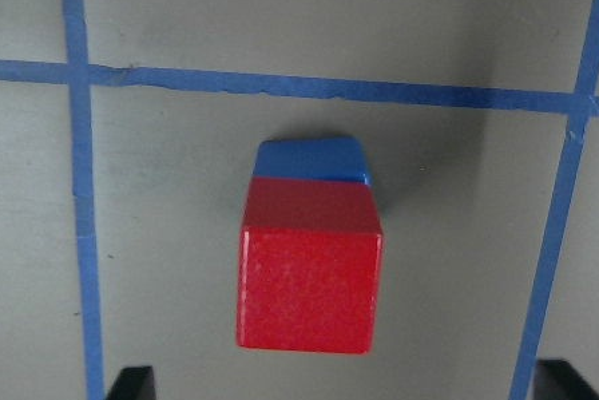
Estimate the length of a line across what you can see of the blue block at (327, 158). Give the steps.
True span: about 5.3 cm
Edges: (258, 153), (365, 161)
Span in the image = sqrt((365 - 258)^2 + (161 - 153)^2) = 107 px
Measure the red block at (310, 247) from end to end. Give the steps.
True span: about 7.0 cm
Edges: (304, 349), (315, 181)
Span in the image = sqrt((315 - 304)^2 + (349 - 181)^2) = 168 px
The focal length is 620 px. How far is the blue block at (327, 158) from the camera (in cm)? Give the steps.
Depth = focal length * true span / span in the image = 620 * 5.3 / 107 = 30.7 cm
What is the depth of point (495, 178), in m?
0.338
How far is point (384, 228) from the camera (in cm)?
34.2
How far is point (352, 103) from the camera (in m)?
0.326
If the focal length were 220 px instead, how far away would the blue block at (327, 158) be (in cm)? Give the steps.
Depth = focal length * true span / span in the image = 220 * 5.3 / 107 = 10.9 cm
